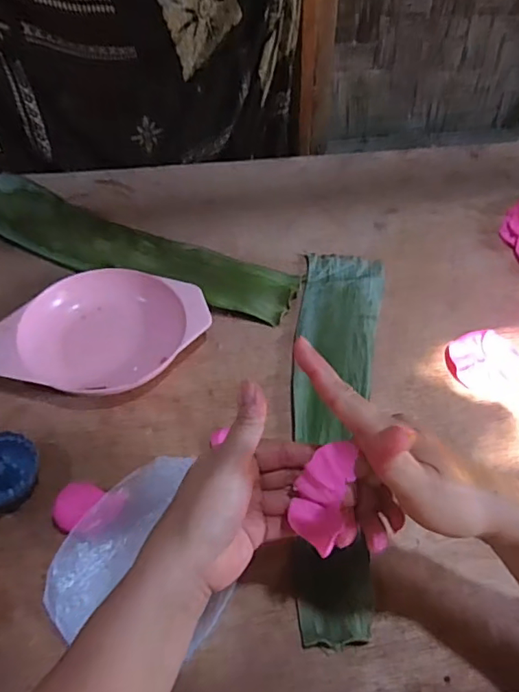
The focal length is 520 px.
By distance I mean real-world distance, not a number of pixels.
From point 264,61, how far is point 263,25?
1.48 inches

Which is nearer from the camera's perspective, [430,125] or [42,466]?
[42,466]

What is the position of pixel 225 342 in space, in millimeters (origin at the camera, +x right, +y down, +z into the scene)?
(-32, -2, 533)

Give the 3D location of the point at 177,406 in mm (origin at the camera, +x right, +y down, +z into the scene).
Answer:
(-73, 56, 489)

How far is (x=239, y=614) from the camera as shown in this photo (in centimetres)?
37.8

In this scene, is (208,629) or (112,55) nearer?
(208,629)

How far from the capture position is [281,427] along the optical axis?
1.568 ft

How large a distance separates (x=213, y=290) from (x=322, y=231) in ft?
0.546

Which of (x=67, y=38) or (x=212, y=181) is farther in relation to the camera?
(x=212, y=181)

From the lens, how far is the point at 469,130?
2.928 feet

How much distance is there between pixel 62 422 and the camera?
1.565 ft

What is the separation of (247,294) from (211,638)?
0.327m

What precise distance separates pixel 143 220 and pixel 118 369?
213 mm

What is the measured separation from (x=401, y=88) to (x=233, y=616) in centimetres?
80.2

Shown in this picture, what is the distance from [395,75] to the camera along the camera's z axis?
0.820m

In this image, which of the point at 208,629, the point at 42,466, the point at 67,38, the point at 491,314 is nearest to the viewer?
the point at 208,629

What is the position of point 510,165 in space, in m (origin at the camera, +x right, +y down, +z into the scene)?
(0.356, -0.255, 0.715)

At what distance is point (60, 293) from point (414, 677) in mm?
442

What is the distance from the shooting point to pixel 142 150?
707 millimetres

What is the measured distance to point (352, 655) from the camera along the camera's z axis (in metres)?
0.359

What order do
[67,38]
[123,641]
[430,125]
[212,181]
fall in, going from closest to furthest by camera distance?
[123,641] → [67,38] → [212,181] → [430,125]

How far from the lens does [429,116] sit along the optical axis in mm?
870

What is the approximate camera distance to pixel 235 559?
30.1 centimetres
